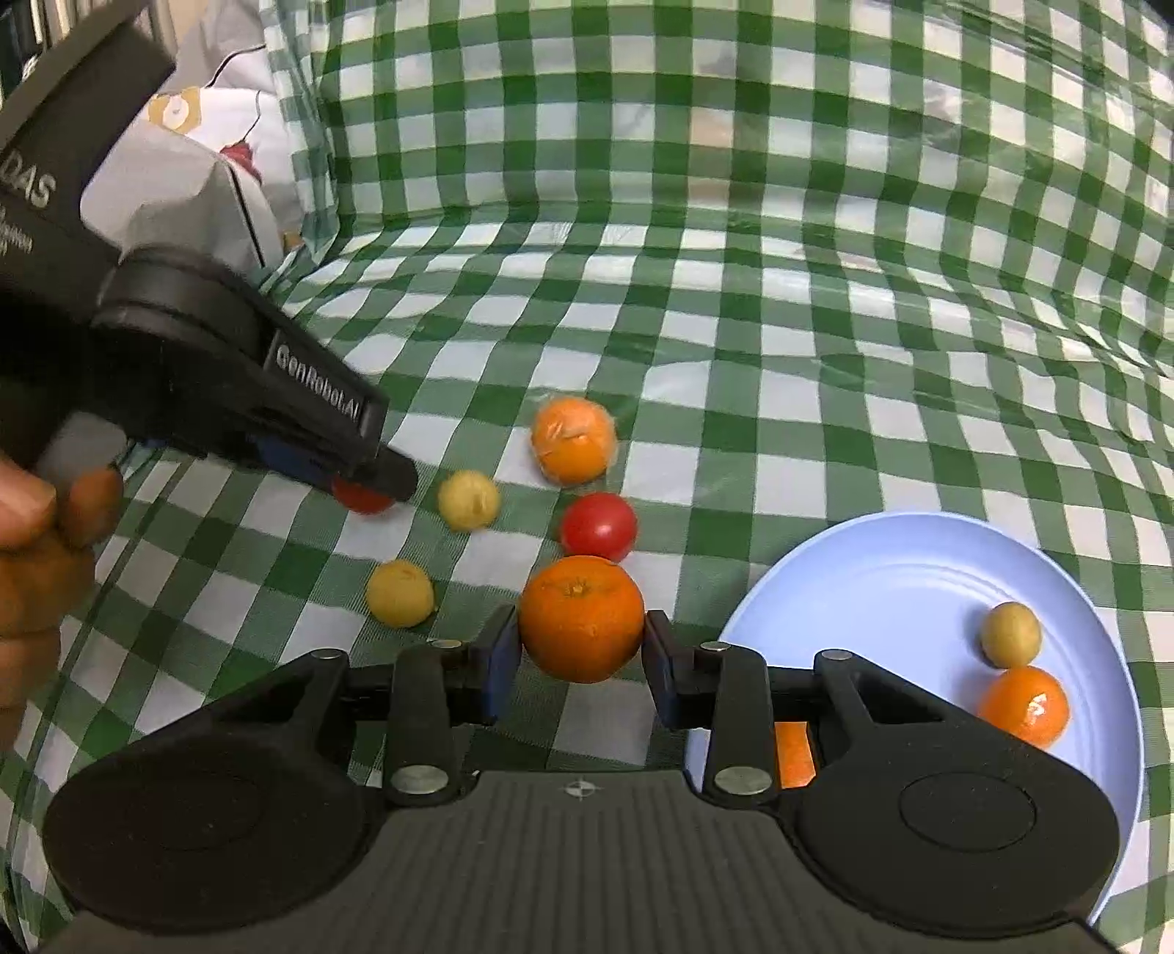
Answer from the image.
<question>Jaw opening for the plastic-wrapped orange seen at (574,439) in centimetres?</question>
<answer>about 3.8 cm</answer>
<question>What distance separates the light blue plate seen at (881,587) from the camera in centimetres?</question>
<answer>about 19.5 cm</answer>
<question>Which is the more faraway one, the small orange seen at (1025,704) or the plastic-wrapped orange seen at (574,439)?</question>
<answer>the plastic-wrapped orange</answer>
